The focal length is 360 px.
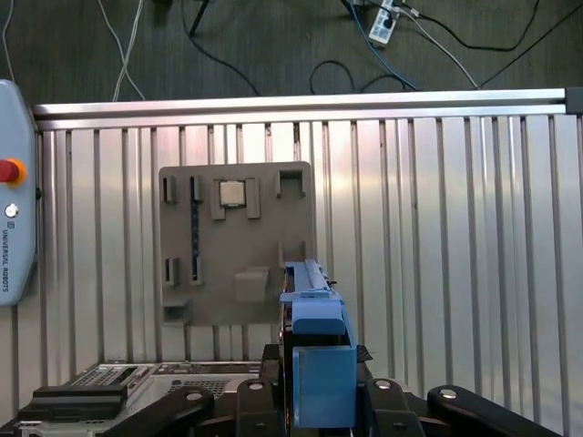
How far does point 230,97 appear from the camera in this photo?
1353 millimetres

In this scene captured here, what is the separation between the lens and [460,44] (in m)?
1.365

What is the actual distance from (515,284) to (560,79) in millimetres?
1297

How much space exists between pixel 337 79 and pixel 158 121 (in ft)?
3.306

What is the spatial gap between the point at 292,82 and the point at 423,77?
0.494 meters

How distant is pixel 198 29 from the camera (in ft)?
4.439

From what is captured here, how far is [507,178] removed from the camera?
502 mm

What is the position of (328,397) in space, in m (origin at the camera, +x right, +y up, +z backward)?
(0.013, -0.058, -0.119)

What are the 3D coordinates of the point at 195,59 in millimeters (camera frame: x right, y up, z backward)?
(-354, 614, -1353)

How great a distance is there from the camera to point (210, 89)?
4.439ft

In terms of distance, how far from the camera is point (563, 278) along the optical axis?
49.7 cm

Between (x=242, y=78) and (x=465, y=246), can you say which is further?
(x=242, y=78)

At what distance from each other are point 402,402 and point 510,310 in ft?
1.593

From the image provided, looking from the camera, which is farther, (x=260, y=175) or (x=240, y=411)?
(x=260, y=175)

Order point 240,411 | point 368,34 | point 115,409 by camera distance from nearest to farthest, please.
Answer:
point 240,411, point 115,409, point 368,34

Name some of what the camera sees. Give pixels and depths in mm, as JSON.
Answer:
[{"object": "teach pendant", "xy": [14, 228], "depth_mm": 463}, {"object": "disk", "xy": [314, 314], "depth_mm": 128}, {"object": "grey fixture plate", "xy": [238, 240], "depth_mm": 489}]

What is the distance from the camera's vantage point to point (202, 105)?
1.650ft

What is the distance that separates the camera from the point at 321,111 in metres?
0.504
